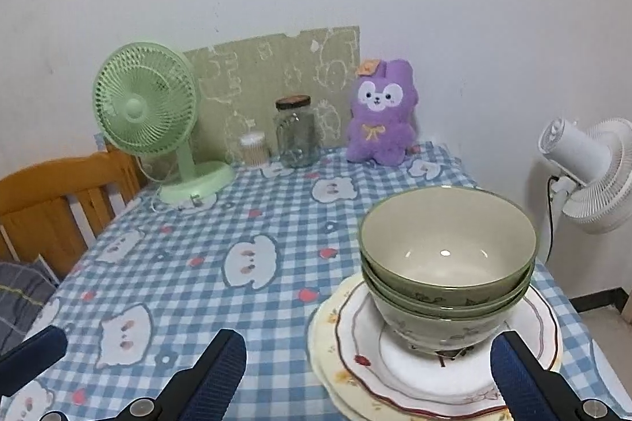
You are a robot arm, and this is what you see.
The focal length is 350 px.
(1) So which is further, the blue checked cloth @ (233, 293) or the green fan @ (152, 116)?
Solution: The green fan.
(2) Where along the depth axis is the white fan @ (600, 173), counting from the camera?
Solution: It's roughly 64.6cm from the lens.
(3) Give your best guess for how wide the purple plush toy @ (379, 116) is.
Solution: It's about 12.1cm across.
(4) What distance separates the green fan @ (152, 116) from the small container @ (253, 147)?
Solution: I get 23.6cm.
